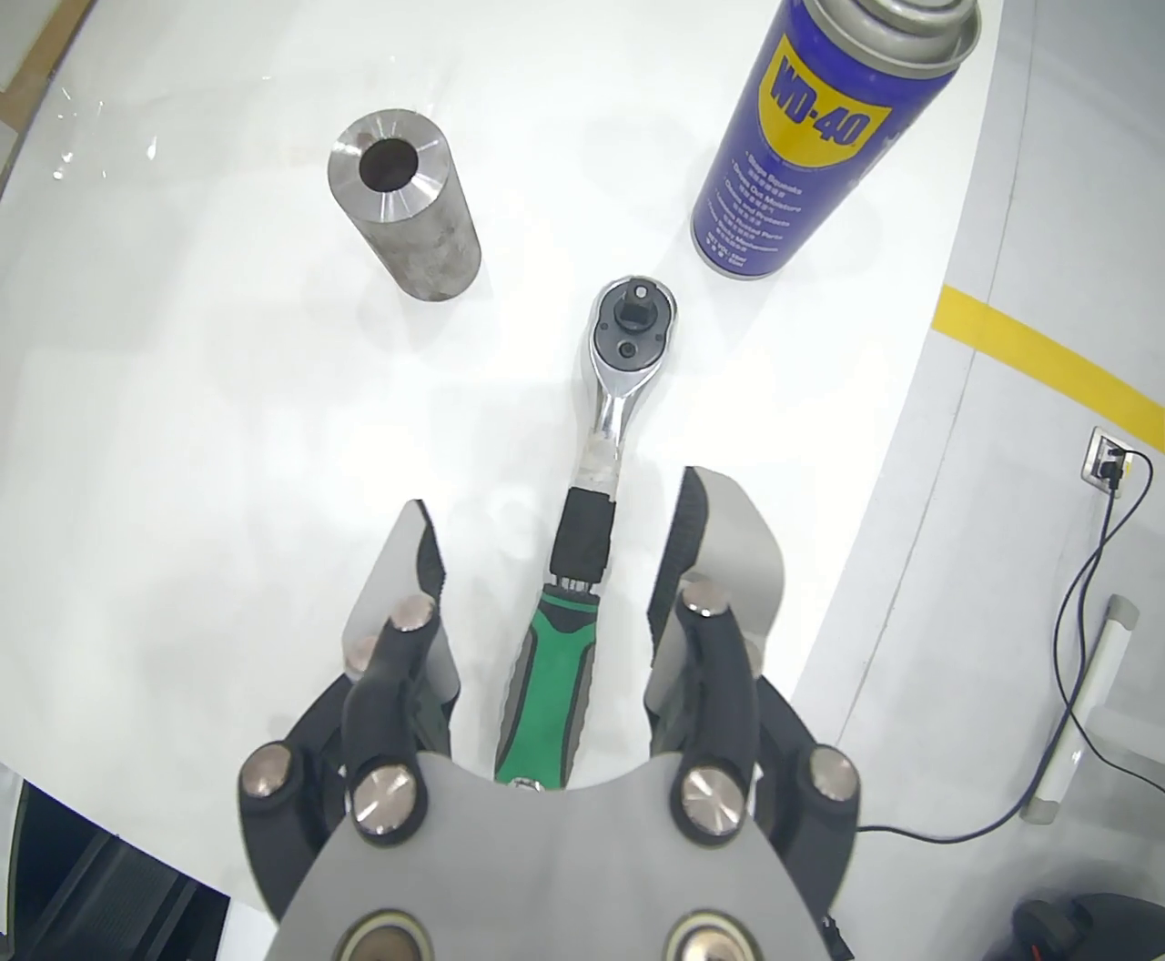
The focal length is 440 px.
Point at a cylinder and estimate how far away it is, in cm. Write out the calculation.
Position in the image: (409, 215)
Opposite edges: (353, 224), (462, 189)
Size in pixels = sqrt((462 - 353)**2 + (224 - 189)**2) = 114 px
True size ~ 3.6 cm
Distance from the camera = focal length * true size / size in pixels = 440 * 3.6 / 114 = 13.9 cm
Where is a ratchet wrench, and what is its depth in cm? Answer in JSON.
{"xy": [619, 363], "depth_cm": 15.8}
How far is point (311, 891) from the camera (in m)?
0.053
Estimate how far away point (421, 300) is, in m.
0.178
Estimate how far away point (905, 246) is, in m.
0.180
